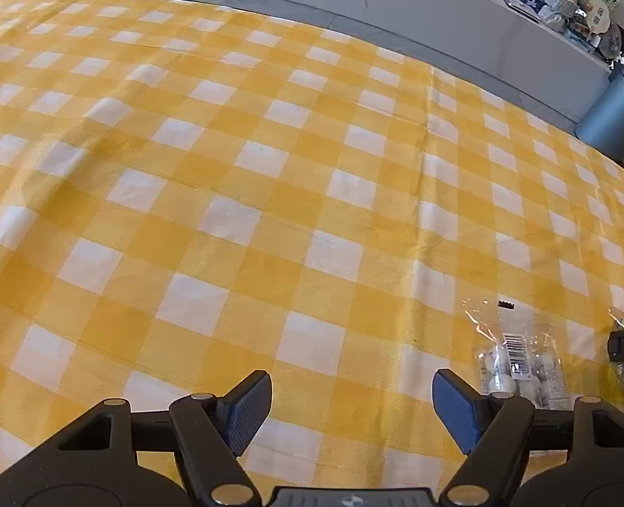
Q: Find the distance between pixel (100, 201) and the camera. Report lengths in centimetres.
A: 21
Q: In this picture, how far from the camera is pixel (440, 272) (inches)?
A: 9
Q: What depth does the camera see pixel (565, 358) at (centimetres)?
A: 22
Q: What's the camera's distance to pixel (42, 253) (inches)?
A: 7
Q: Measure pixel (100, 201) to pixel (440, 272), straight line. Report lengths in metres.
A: 0.21
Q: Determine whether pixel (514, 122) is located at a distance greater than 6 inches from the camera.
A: Yes.
